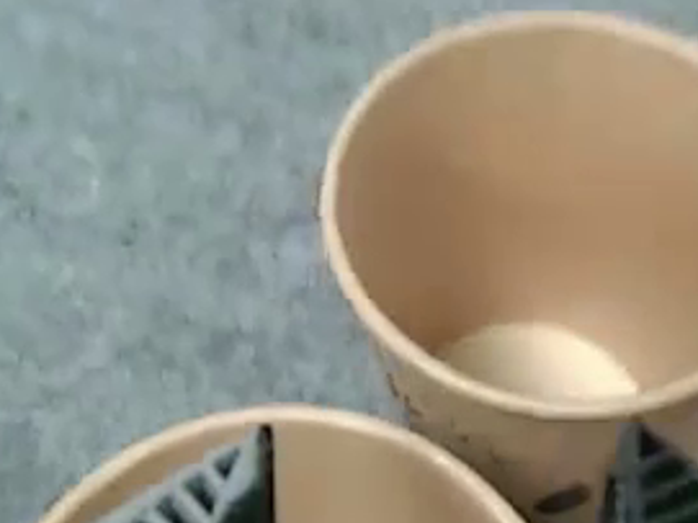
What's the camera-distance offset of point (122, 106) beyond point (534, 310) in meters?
0.038 m.

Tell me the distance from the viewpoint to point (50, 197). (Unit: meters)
0.256 m.

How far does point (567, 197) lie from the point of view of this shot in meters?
0.205 m.

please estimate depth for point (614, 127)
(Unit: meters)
0.191 m.

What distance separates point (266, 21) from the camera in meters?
0.284 m.

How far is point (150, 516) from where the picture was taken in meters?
0.110 m.

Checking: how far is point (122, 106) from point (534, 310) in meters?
0.107 m.

